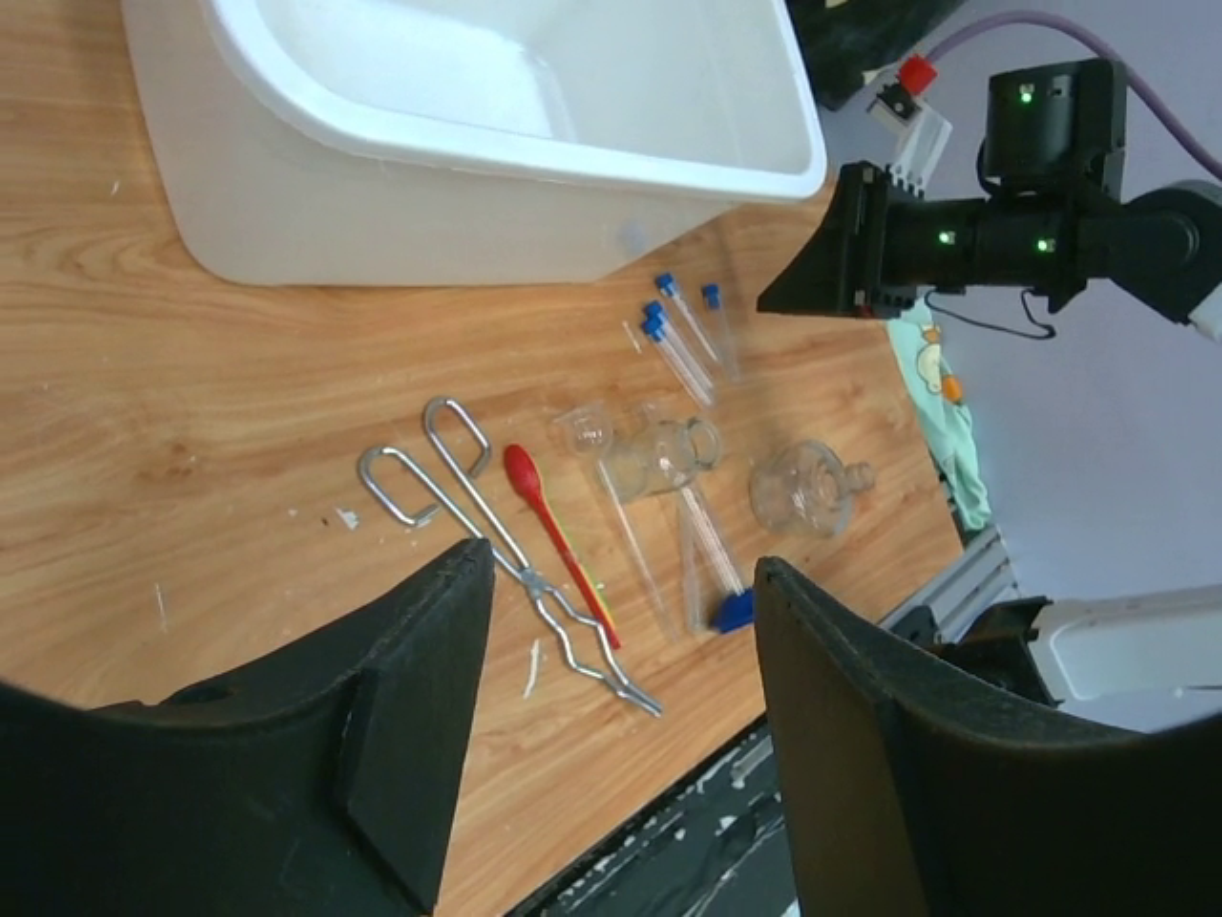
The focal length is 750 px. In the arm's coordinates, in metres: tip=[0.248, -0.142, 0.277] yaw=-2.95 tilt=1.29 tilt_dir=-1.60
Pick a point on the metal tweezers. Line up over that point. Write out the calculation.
Metal tweezers: pixel (520, 568)
Where the gripper would land: (271, 649)
Gap right in the image ~ 0.132 m
Gap up in the image ~ 0.059 m
Image right, in the arm's axes = (cos(yaw), sin(yaw)) = (cos(-2.95), sin(-2.95)) = (-0.982, -0.190)
Image up, in the arm's axes = (-sin(yaw), cos(yaw)) = (0.190, -0.982)
Move = gap right * image right + gap up * image up = 0.132 * (-0.982, -0.190) + 0.059 * (0.190, -0.982) = (-0.118, -0.083) m
New position = tip + move = (0.248, -0.142) + (-0.118, -0.083) = (0.130, -0.225) m
Length of the move = sqrt((-0.118)**2 + (-0.083)**2) = 0.144 m
Already lined up (within 0.02 m)? 0.144 >= 0.02, so no
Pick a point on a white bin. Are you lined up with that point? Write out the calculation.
White bin: pixel (346, 142)
Where the gripper would land: (271, 649)
Gap right in the image ~ -0.047 m (measured parallel to the ground, though from here the point appears right of the landing spot)
Gap up in the image ~ 0.143 m
Image right, in the arm's axes = (cos(yaw), sin(yaw)) = (cos(-2.95), sin(-2.95)) = (-0.982, -0.190)
Image up, in the arm's axes = (-sin(yaw), cos(yaw)) = (0.190, -0.982)
Move = gap right * image right + gap up * image up = -0.047 * (-0.982, -0.190) + 0.143 * (0.190, -0.982) = (0.073, -0.131) m
New position = tip + move = (0.248, -0.142) + (0.073, -0.131) = (0.321, -0.273) m
Length of the move = sqrt(0.073**2 + (-0.131)**2) = 0.150 m
Lined up (within 0.02 m)? 0.150 >= 0.02, so no
